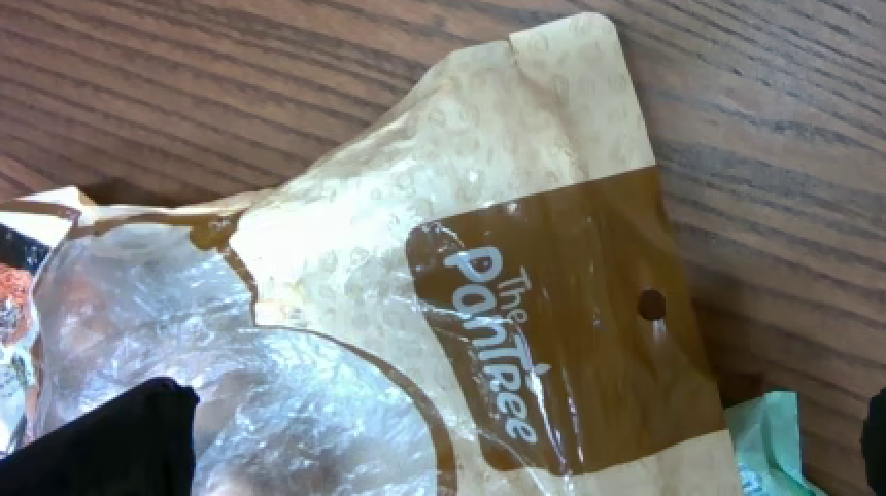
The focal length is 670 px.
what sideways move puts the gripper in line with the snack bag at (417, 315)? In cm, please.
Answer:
3.2 centimeters left.
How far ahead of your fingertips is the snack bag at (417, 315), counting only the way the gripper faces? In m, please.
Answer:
0.061 meters.
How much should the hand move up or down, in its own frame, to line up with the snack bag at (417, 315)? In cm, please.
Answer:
2.8 centimeters down.
